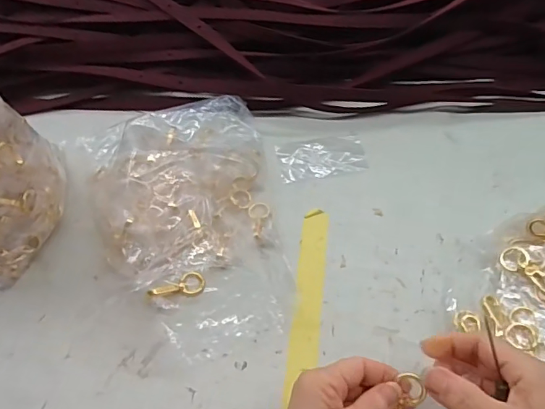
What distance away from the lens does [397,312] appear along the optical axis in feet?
1.26

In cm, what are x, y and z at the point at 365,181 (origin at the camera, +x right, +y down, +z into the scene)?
(9.4, -2.3, 46.2)

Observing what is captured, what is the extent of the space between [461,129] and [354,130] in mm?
114

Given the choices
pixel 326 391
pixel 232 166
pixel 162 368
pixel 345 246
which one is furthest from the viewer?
pixel 232 166

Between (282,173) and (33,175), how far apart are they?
232 mm

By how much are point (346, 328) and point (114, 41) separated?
1.400 ft

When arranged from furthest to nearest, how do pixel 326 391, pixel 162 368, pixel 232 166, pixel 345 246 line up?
pixel 232 166 > pixel 345 246 > pixel 162 368 > pixel 326 391

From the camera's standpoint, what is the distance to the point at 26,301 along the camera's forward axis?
414mm

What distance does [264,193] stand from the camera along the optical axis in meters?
0.46

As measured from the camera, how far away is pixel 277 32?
21.61 inches

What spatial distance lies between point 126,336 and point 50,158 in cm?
18.5

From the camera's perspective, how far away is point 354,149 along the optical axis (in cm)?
48.6

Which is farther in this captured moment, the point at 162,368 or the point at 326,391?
the point at 162,368

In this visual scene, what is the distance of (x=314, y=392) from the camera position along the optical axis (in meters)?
0.28

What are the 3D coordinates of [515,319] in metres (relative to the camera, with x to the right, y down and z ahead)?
(0.191, 0.090, 0.360)

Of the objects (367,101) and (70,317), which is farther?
(367,101)

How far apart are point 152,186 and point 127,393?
17.9 cm

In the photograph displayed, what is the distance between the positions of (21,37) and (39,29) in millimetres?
25

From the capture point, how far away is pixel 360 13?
0.55 m

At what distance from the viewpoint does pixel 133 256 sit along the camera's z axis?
1.317 ft

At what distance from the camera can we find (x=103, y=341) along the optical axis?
38.5 cm

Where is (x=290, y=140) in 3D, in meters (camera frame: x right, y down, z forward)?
(0.019, -0.069, 0.497)

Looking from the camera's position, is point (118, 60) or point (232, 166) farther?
point (118, 60)
